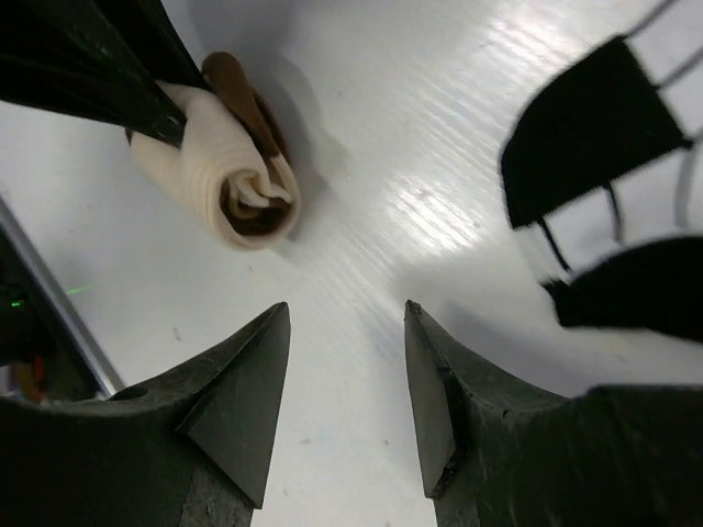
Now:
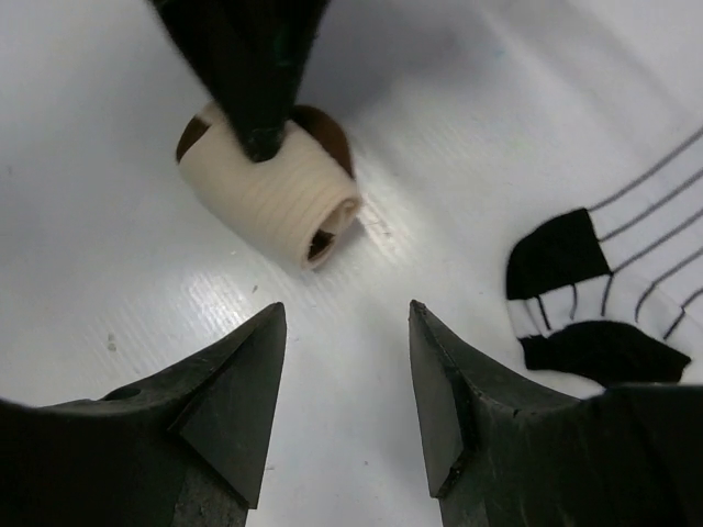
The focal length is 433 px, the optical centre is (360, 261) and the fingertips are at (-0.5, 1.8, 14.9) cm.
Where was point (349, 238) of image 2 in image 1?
[315, 195]
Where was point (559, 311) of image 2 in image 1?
[582, 236]
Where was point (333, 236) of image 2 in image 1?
[278, 205]
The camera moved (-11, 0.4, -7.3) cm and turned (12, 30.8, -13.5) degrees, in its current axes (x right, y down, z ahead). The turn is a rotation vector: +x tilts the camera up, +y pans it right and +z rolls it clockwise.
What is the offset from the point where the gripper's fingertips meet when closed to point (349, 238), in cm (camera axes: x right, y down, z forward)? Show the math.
In image 1: (315, 195)
Lens distortion: small
Corrected for the turn = (315, 195) rotated by (-12, -30.8, 13.5) degrees = (52, 241)
Shift in x = 52 - 349 = -297 px
Pixels from centre = 52 - 360 = -308 px
Depth = (focal length * move right - pixels from centre * move ahead) / shift = (433 * (-11) - (-308) * (-7.3)) / (-297) = (-4763 - 2248.4) / (-297) = -7011.4 / (-297) = 23.6 cm
Right of the camera = (x - centre x) * depth / focal length = (349 - 360) * 23.6 / 433 = -0.6 cm
Down from the camera = (y - centre y) * depth / focal length = (238 - 261) * 23.6 / 433 = -1.3 cm
Offset = (right, down, depth) - fingertips = (-0.6, -1.3, 23.6) - (-0.5, 1.8, 14.9) = (-0.1, -3.1, 8.7) cm
Between the fingers? no
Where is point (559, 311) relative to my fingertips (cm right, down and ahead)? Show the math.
In image 1: (582, 236)
Lens distortion: small
Corrected for the turn = (582, 236) rotated by (-12, -30.8, 13.5) degrees = (324, 348)
Shift in x = 324 - 559 = -235 px
Pixels from centre = 324 - 360 = -36 px
Depth = (focal length * move right - pixels from centre * move ahead) / shift = (433 * (-11) - (-36) * (-7.3)) / (-235) = (-4763 - 262.8) / (-235) = -5025.8 / (-235) = 21.4 cm
Right of the camera = (x - centre x) * depth / focal length = (559 - 360) * 21.4 / 433 = 9.8 cm
Down from the camera = (y - centre y) * depth / focal length = (311 - 261) * 21.4 / 433 = 2.5 cm
Offset = (right, down, depth) - fingertips = (9.8, 2.5, 21.4) - (-0.5, 1.8, 14.9) = (10.3, 0.7, 6.5) cm
Between the fingers? no
